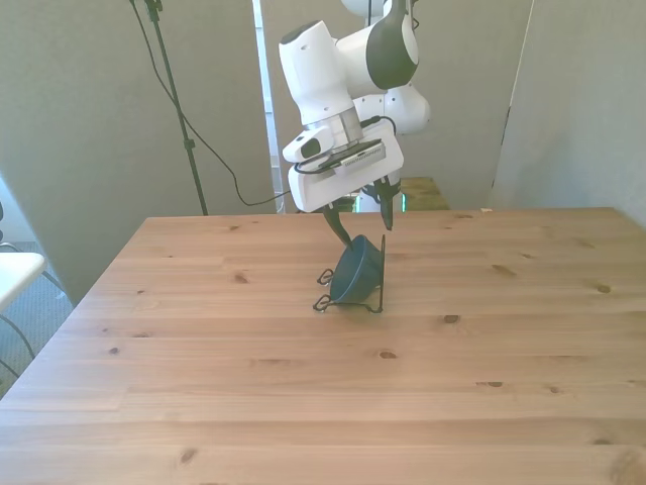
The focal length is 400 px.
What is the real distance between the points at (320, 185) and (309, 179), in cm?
2.1
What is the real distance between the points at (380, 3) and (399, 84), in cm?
20.6
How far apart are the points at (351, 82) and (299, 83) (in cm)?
9.7
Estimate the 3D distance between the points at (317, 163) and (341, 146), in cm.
4.5
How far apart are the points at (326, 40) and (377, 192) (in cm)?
25.1
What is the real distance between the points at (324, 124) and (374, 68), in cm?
11.3
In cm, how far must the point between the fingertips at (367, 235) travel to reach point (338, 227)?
6.7
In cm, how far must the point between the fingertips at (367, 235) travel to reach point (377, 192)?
7.8
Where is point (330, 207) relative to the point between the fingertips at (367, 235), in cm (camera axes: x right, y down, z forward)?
-6.7, -4.6, -5.2
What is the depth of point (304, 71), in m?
0.566
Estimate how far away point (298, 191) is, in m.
0.617
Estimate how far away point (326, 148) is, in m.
0.602
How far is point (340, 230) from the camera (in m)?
0.672
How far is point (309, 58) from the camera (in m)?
0.559
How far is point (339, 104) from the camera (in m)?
0.590
